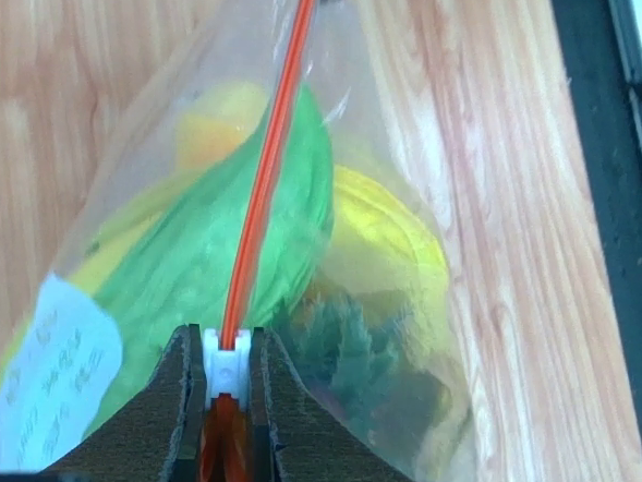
Question: distance from camera to the white slider near (226, 360)?
Answer: I'd estimate 131 millimeters.

Question: What's the depth of the spot at pixel (512, 238) in this frame?
Answer: Looks like 376 millimeters.

Question: How far away from the viewer does the spot at pixel (508, 156) sit?
Answer: Depth: 382 millimeters.

Question: Give the depth of the spot at pixel (313, 180) relative to the camera.
Answer: About 171 millimeters.

Question: The spot at pixel (439, 60) or the spot at pixel (155, 416): which one is nearer the camera?
Answer: It's the spot at pixel (155, 416).

Question: Distance from the spot at pixel (313, 180) to the spot at pixel (13, 147)?
Answer: approx 264 millimeters

Question: how far apart the white slider near (226, 360) and the spot at pixel (155, 416)
Answer: It's about 36 millimeters.

